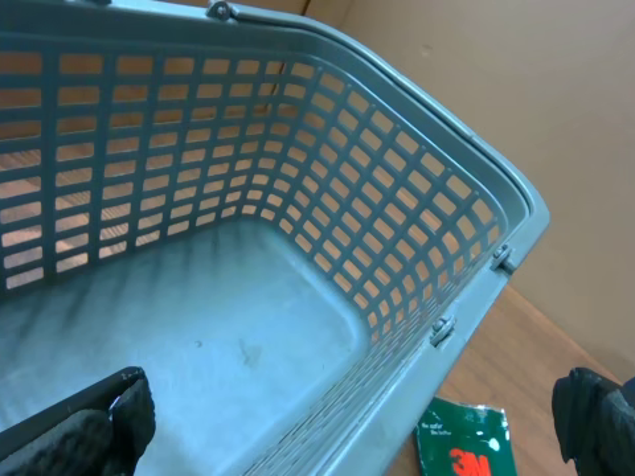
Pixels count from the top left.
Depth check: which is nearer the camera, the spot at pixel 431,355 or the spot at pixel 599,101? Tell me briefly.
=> The spot at pixel 431,355 is in front.
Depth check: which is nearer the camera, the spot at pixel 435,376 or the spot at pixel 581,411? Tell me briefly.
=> The spot at pixel 581,411 is in front.
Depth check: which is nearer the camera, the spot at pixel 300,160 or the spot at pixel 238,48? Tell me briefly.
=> The spot at pixel 238,48 is in front.
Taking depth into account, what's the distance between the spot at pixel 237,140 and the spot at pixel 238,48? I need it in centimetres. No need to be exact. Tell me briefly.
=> About 11 centimeters, straight-line.
